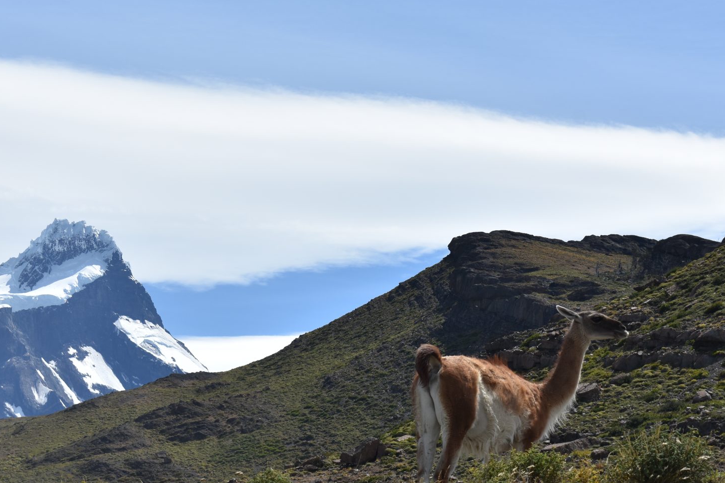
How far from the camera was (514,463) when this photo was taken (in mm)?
10166

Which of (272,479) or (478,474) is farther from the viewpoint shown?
(272,479)

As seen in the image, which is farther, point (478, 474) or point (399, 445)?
point (399, 445)

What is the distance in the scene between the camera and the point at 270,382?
240 feet

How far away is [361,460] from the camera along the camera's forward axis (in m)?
32.7

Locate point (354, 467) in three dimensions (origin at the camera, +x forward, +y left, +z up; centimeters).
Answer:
(3212, 31, -840)

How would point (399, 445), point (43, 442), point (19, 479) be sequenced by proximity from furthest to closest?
point (43, 442) > point (19, 479) > point (399, 445)

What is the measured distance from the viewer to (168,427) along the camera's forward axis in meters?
69.6

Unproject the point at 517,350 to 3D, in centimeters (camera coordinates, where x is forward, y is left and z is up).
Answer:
(4075, -720, -507)

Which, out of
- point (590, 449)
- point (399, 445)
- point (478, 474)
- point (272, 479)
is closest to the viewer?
point (478, 474)

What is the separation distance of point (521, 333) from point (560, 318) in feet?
9.49

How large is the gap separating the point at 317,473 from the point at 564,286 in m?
46.4

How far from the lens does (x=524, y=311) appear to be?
72112 mm

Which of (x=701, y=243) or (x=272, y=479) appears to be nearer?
(x=272, y=479)

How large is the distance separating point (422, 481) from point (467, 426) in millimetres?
923

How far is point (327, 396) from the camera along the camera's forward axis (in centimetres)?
6431

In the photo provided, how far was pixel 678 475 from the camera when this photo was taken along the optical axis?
9.52 meters

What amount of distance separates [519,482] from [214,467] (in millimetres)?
49990

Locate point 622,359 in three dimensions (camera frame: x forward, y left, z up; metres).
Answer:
(34.16, -10.10, -4.61)

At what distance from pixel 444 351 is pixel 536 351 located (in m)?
27.2

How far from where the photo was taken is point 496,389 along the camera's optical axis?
474 inches

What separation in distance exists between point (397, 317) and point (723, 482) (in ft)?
227

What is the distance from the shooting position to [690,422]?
23.6 metres
